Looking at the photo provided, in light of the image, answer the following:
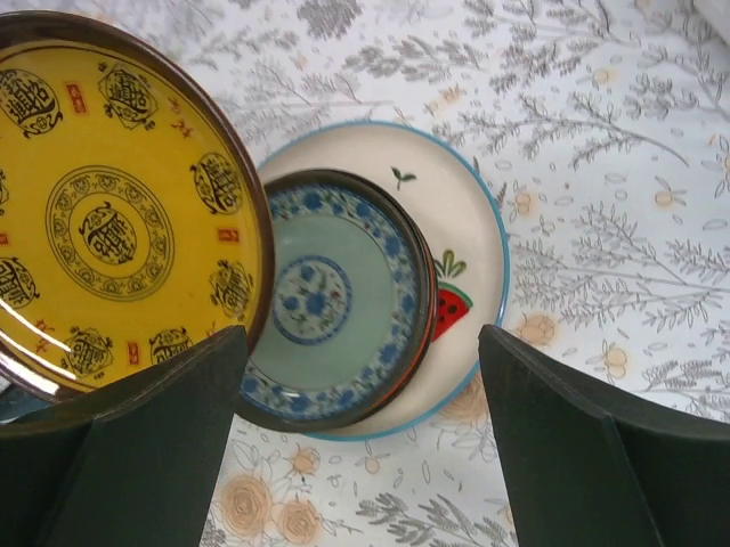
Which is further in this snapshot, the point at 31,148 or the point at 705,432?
the point at 31,148

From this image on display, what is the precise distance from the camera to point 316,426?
24.4cm

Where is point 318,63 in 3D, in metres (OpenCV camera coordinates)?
(-0.037, -0.173, 0.358)

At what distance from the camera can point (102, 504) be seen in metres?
0.069

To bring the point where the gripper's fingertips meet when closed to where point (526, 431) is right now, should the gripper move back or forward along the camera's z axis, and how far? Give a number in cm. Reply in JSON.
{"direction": "back", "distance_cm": 4.4}

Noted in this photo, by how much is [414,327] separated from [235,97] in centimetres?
26.8

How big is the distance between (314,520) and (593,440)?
263 mm

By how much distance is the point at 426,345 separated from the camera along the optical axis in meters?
0.233

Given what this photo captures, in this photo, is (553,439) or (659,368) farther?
(659,368)

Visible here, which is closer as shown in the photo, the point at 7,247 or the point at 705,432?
the point at 705,432

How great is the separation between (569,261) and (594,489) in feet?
0.714

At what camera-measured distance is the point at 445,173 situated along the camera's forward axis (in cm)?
27.8

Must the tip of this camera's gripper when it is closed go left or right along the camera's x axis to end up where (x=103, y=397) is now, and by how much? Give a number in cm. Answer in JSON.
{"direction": "left", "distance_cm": 5.0}

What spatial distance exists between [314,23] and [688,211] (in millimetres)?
307

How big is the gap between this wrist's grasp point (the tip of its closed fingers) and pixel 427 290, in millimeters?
93

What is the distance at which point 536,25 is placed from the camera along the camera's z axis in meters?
0.304

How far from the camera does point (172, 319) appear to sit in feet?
0.614

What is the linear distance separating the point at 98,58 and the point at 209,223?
2.63 inches

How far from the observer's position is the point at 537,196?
28.3cm

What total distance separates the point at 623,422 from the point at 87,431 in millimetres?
82

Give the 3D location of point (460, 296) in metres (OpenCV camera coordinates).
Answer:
(0.057, 0.011, 0.268)

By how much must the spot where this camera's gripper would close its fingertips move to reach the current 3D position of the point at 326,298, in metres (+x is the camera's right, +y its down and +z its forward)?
(-0.021, -0.008, 0.116)

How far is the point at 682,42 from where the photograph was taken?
0.271 meters

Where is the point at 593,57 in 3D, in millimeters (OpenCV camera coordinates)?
(148, -143, 287)

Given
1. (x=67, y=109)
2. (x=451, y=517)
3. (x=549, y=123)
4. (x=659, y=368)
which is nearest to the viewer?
(x=67, y=109)

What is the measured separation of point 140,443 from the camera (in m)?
0.081

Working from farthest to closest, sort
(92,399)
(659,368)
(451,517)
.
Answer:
1. (451,517)
2. (659,368)
3. (92,399)
